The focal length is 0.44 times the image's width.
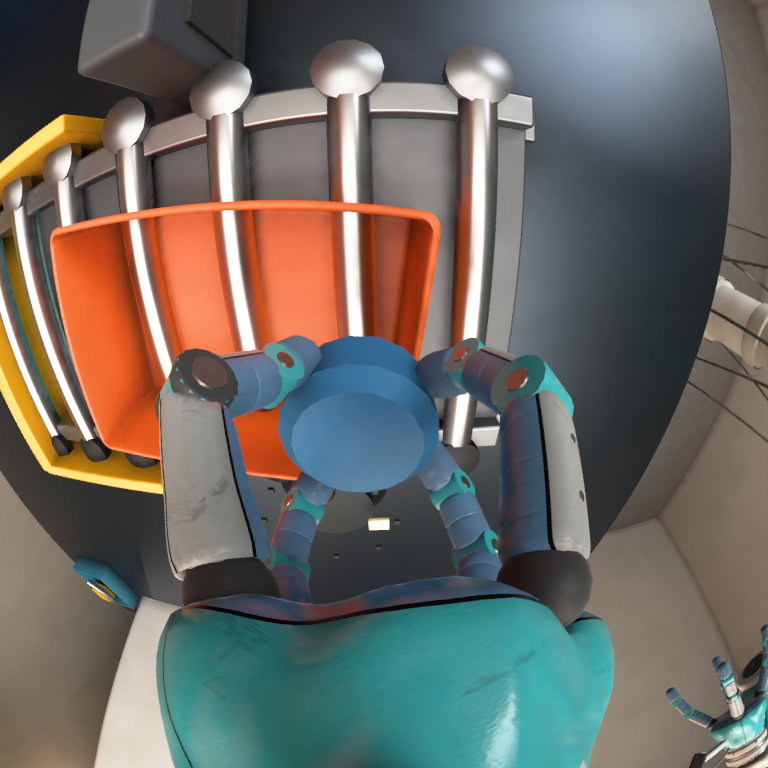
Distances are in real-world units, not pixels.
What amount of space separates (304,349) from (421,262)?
81 millimetres

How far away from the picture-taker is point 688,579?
147.1 centimetres

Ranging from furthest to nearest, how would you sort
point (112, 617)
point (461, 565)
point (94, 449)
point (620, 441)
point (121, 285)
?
point (112, 617), point (620, 441), point (94, 449), point (121, 285), point (461, 565)

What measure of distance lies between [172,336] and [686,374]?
1.899 feet

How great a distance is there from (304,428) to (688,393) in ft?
7.233

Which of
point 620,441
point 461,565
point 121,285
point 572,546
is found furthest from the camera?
point 620,441

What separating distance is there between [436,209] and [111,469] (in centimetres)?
39.9

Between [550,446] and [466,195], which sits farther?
[466,195]

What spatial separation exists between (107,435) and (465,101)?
332mm

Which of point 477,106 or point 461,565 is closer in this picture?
point 461,565

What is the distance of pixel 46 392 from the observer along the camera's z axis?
0.848 feet

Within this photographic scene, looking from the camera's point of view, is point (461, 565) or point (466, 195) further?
point (466, 195)

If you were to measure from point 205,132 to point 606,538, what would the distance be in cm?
290.9

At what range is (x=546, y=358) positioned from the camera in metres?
0.307

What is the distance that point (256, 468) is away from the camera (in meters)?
0.200

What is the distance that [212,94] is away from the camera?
13.0 cm

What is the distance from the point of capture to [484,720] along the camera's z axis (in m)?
0.018

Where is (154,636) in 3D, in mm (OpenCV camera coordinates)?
(-612, 674, 566)

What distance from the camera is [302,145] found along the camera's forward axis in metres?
0.177

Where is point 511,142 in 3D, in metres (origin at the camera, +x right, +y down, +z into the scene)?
(0.087, -0.164, 0.176)

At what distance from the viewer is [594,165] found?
0.688 ft

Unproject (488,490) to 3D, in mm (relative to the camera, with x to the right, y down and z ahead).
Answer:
(134, 136, 402)

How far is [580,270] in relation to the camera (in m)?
0.261
